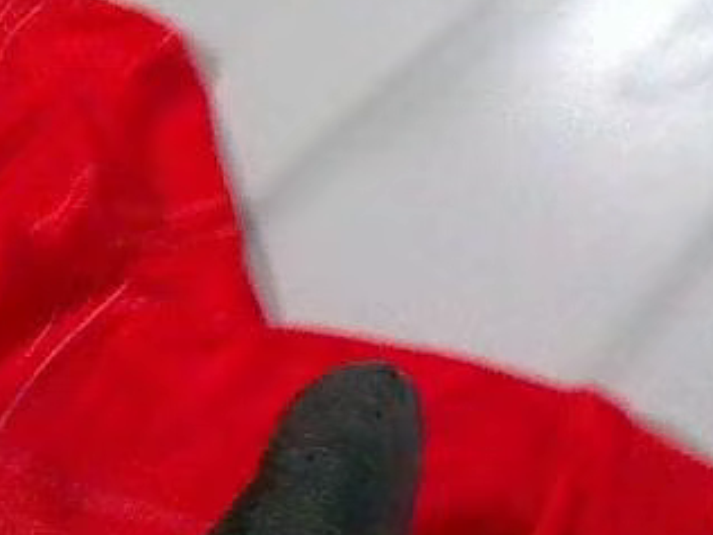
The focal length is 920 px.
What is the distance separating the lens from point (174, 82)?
13.31 inches

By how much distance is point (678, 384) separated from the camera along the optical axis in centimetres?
20.1

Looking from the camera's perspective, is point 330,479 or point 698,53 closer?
point 330,479

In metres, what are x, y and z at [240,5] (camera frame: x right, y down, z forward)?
(-0.041, -0.094, 0.352)

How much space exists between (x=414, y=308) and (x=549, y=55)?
0.292ft

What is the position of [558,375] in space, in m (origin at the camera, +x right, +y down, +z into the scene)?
(0.048, 0.026, 0.215)

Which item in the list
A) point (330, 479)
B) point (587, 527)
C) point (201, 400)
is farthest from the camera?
point (201, 400)

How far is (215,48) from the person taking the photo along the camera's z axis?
345 mm

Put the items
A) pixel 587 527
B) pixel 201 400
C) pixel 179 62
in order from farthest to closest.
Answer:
pixel 179 62 > pixel 201 400 > pixel 587 527

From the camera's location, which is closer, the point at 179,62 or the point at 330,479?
the point at 330,479

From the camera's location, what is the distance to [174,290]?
0.918 feet

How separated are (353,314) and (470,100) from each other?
7.6cm

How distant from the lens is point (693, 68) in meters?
0.25

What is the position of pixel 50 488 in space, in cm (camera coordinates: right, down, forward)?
(-7.3, 5.4, 22.9)

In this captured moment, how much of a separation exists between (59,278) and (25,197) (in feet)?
0.11

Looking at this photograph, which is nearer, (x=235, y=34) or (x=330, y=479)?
(x=330, y=479)

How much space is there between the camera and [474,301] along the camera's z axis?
9.37 inches

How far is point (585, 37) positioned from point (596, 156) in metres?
0.04

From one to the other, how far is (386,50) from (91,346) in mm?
130

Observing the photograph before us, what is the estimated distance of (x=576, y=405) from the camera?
0.20m

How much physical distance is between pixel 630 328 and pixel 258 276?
0.11 m

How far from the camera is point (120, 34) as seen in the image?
35.9 centimetres

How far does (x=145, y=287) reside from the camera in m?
0.28
